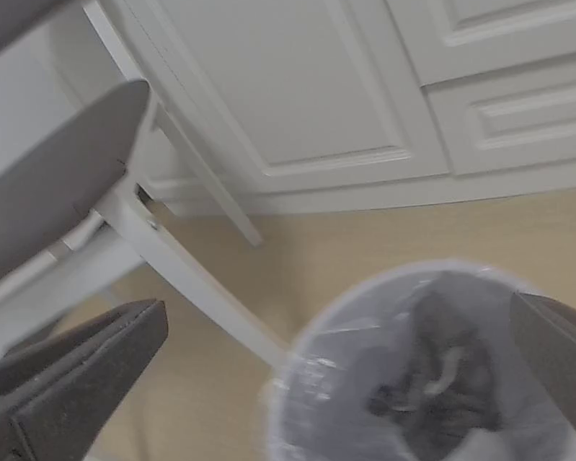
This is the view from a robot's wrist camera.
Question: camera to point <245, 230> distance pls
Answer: Somewhere near 0.803m.

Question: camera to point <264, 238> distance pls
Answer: Somewhere near 0.839m.

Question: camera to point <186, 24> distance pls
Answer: Somewhere near 0.507m.

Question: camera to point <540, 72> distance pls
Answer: Somewhere near 0.365m.

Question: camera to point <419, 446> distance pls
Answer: Somewhere near 0.312m.

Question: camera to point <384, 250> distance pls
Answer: Somewhere near 0.652m.

